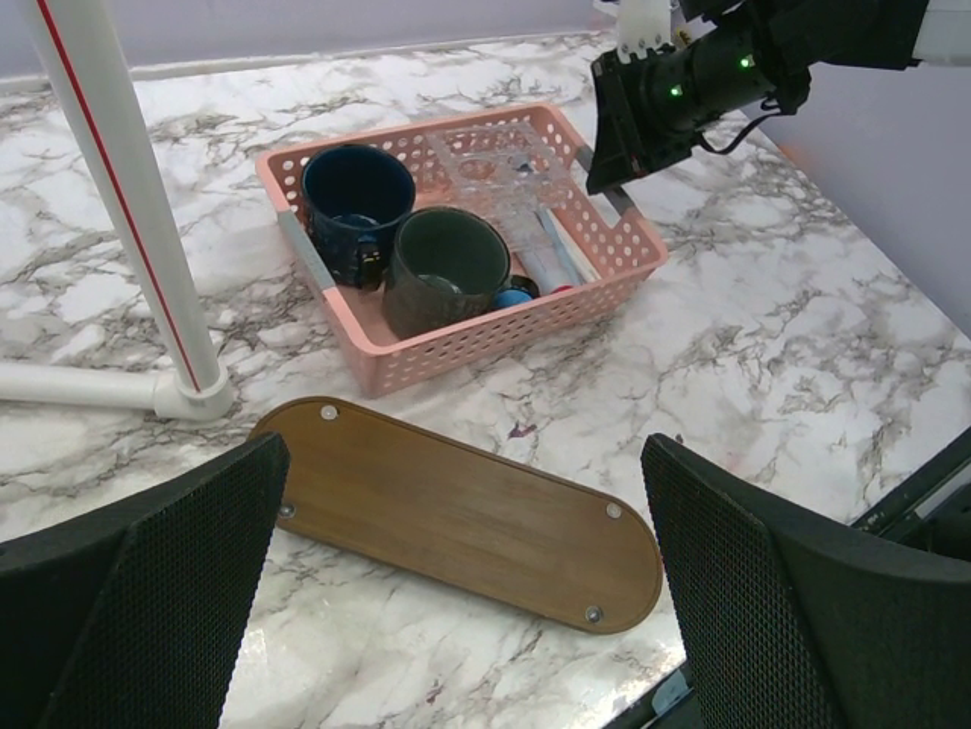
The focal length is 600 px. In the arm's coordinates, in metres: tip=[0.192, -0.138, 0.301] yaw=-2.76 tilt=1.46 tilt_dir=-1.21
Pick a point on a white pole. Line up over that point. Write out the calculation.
White pole: at (72, 31)
Spot straight below the gripper: (375, 638)
Error right in the picture ≈ -0.134 m
Error up in the picture ≈ 0.129 m
Picture right, in the arm's axes = (cos(yaw), sin(yaw)) = (cos(-2.76), sin(-2.76)) = (-0.928, -0.372)
Picture up, in the arm's axes = (-sin(yaw), cos(yaw)) = (0.372, -0.928)
Move = error right × picture right + error up × picture up = -0.134 × (-0.928, -0.372) + 0.129 × (0.372, -0.928) = (0.172, -0.070) m
Goal = tip + move = (0.192, -0.138) + (0.172, -0.070) = (0.364, -0.208) m
Length of the move = √(0.172² + (-0.070)²) = 0.186 m
Lined up already (within 0.02 m)? 0.186 ≥ 0.02, so no
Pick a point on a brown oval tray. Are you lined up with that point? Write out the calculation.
Brown oval tray: at (383, 489)
Spot straight below the gripper: (375, 638)
Error right in the picture ≈ -0.006 m
Error up in the picture ≈ 0.092 m
Picture right, in the arm's axes = (cos(yaw), sin(yaw)) = (cos(-2.76), sin(-2.76)) = (-0.928, -0.372)
Picture up, in the arm's axes = (-sin(yaw), cos(yaw)) = (0.372, -0.928)
Move = error right × picture right + error up × picture up = -0.006 × (-0.928, -0.372) + 0.092 × (0.372, -0.928) = (0.040, -0.083) m
Goal = tip + move = (0.192, -0.138) + (0.040, -0.083) = (0.232, -0.221) m
Length of the move = √(0.040² + (-0.083)²) = 0.092 m
Lined up (within 0.02 m)? 0.092 ≥ 0.02, so no
